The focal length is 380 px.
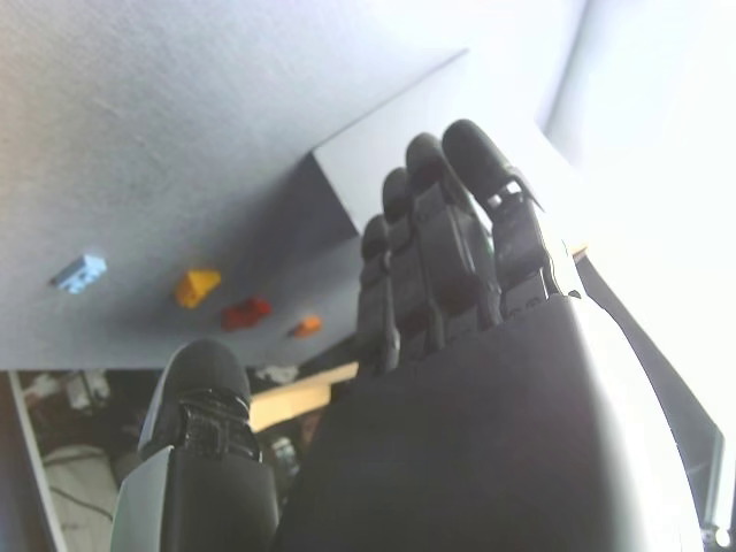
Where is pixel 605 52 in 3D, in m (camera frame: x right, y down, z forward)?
(0.189, -0.215, 0.333)

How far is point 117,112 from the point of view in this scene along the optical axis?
0.632ft

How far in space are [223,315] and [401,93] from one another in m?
0.339

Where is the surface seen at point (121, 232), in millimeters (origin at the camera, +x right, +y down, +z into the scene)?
(-194, -43, 268)

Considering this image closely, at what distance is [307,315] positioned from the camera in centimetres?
64.4

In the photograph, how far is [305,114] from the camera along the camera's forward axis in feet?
0.841

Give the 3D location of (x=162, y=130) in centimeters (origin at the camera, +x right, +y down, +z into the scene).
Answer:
(-13.2, -9.3, 21.5)

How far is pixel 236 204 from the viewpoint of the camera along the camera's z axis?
304 millimetres

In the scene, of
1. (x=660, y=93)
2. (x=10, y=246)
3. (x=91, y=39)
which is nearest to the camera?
(x=91, y=39)

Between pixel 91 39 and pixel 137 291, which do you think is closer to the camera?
pixel 91 39

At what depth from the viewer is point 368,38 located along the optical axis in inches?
9.05

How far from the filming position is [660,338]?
0.548 meters

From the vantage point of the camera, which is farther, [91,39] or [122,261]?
[122,261]

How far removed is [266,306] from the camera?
1.644ft

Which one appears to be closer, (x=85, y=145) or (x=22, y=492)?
(x=85, y=145)

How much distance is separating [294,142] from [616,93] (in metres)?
0.305

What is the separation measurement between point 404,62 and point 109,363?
1.472ft

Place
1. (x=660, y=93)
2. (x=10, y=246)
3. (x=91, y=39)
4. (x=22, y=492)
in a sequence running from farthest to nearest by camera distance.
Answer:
(x=22, y=492) → (x=660, y=93) → (x=10, y=246) → (x=91, y=39)

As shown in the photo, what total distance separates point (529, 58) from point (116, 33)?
30.7 centimetres

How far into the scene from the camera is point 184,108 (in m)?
0.210

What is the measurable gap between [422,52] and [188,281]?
280 millimetres

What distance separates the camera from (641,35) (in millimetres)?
299
